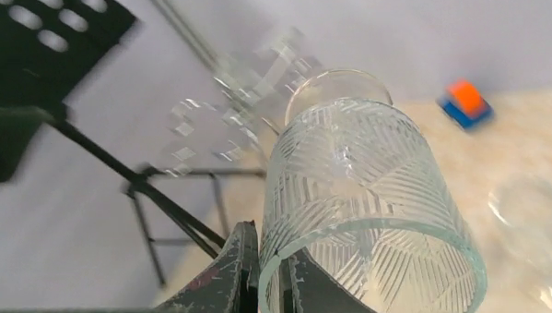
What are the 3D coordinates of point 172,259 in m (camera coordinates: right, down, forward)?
(-0.240, 0.241, 0.922)

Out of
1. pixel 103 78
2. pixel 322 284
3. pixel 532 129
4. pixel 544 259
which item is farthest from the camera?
pixel 103 78

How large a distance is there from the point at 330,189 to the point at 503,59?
681 millimetres

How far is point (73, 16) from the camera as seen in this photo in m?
0.573

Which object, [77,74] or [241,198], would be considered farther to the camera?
[241,198]

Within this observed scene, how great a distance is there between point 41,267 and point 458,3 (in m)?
0.881

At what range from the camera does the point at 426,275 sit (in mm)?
137

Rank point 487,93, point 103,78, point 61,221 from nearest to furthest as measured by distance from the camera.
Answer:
point 487,93 → point 61,221 → point 103,78

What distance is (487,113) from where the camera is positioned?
676 mm

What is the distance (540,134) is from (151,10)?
81.4 cm

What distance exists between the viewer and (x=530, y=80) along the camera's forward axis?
0.672 meters

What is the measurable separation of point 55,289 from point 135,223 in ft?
0.668

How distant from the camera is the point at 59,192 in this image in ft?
2.579

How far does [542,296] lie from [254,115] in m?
0.418

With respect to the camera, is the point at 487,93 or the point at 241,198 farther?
the point at 241,198

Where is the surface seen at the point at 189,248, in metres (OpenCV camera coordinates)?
(-0.201, 0.215, 0.921)

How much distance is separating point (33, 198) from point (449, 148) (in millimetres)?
770

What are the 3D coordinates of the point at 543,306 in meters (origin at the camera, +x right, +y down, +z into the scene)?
(0.317, 0.177, 0.455)

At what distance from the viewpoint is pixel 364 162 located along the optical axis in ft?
0.416

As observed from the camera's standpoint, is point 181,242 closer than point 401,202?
No

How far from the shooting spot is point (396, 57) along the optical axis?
773 millimetres

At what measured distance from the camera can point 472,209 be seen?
58.9cm

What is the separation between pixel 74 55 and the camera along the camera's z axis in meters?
0.571
